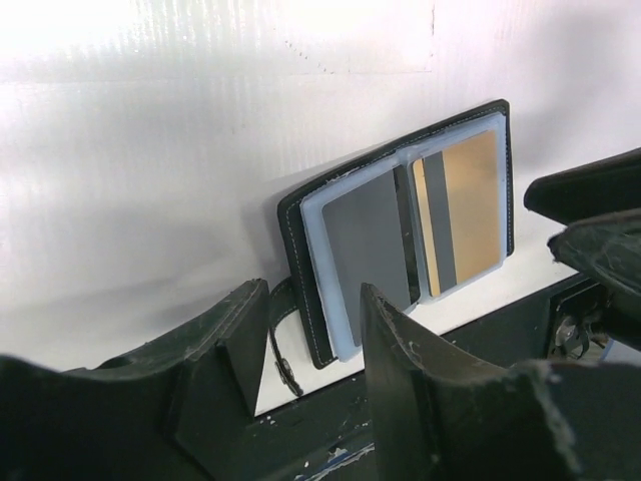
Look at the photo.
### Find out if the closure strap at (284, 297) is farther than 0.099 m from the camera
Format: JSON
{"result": true}

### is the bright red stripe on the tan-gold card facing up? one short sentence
The stripe on that card is dark grey, not red.

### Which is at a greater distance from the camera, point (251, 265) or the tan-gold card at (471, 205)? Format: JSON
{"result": "tan-gold card at (471, 205)"}

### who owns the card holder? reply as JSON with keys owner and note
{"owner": null, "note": "can't tell the owner from the photo"}

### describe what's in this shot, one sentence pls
An open black card holder with clear sleeves lies on a white surface, with a grey card and a tan-gold card inside and dark gripper fingers around the frame edge.

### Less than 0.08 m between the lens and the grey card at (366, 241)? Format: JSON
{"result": false}

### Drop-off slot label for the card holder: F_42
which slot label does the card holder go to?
Slot F_42

